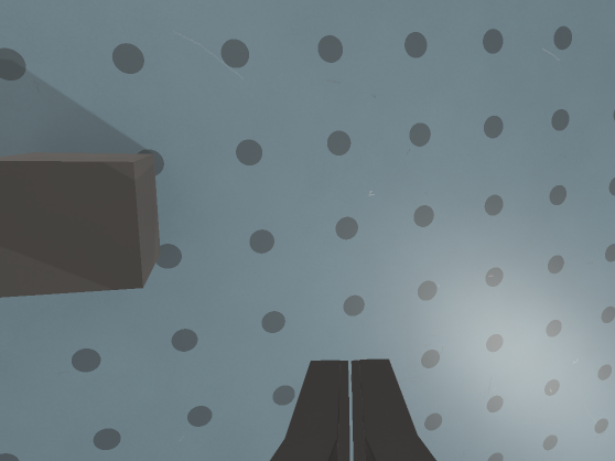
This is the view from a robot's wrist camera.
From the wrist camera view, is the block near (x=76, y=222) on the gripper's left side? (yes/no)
Yes
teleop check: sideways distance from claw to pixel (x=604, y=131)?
10.3 cm to the right
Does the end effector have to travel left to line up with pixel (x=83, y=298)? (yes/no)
Yes
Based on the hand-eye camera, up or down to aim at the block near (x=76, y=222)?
Up
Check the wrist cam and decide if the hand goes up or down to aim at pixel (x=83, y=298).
Up
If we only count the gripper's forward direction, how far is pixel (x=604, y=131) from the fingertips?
8.0 cm
